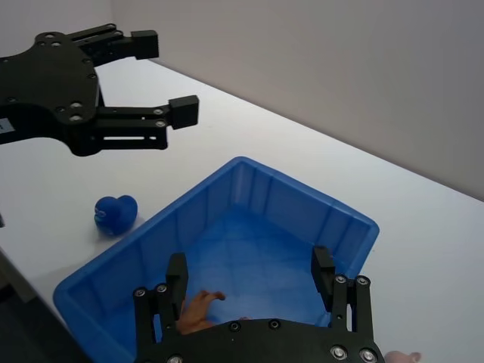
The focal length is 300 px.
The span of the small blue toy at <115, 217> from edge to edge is 0.044 m.
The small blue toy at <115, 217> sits 0.324 m from the camera.
